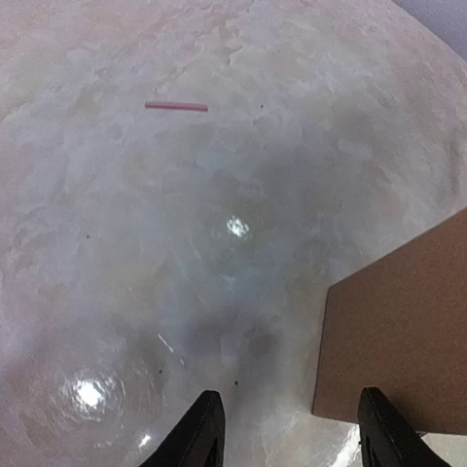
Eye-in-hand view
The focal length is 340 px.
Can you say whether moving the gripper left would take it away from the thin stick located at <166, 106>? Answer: no
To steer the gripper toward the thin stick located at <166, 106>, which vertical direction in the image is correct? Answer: up
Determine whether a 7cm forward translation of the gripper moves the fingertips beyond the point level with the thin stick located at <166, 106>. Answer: no
